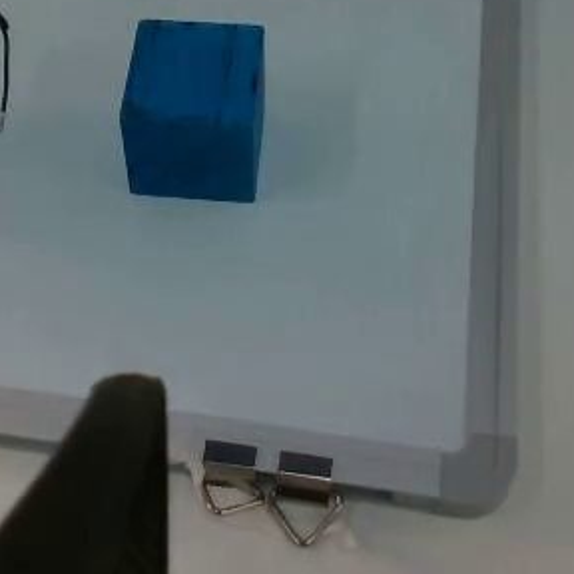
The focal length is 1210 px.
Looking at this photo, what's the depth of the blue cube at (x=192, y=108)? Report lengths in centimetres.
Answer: 43.0
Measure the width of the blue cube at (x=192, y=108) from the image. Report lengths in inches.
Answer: 2.0
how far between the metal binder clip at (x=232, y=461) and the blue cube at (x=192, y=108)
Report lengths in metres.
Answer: 0.121
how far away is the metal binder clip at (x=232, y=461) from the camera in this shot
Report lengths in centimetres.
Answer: 39.4
